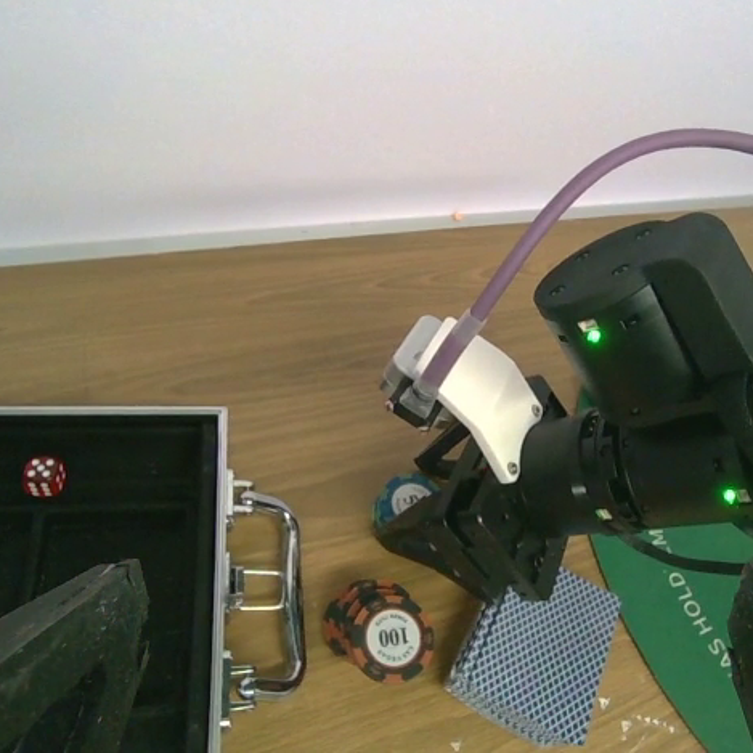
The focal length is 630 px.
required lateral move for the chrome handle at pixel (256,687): left
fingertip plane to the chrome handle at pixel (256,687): 4.9 inches
